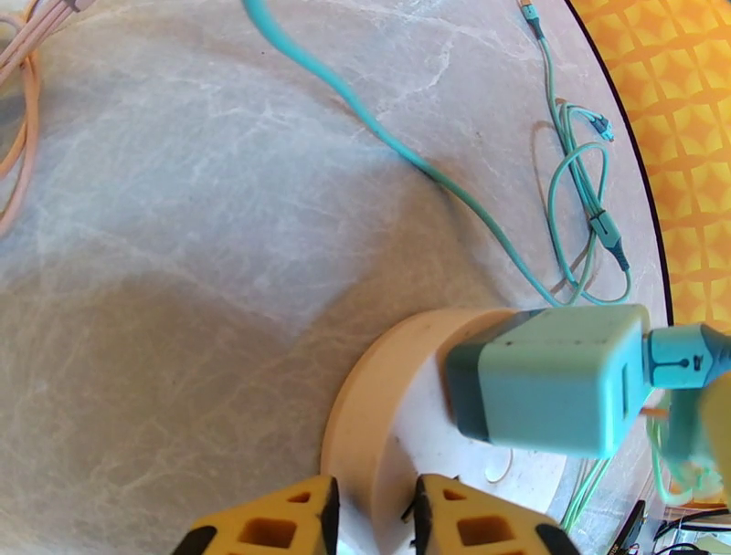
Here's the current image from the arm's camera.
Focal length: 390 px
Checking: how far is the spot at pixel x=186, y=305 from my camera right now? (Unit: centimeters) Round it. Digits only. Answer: 9
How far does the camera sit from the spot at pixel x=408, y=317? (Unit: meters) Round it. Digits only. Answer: 0.13
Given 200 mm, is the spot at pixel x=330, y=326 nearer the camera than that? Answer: Yes
